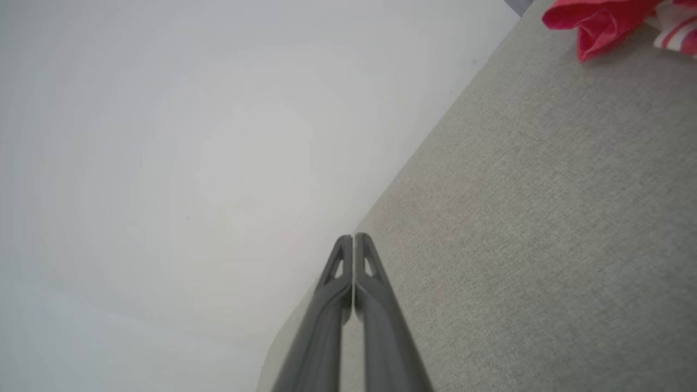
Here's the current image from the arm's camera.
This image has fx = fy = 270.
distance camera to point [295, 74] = 0.521 m
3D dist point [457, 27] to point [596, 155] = 0.439 m
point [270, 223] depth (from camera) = 0.693 m
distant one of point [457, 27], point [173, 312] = Point [173, 312]
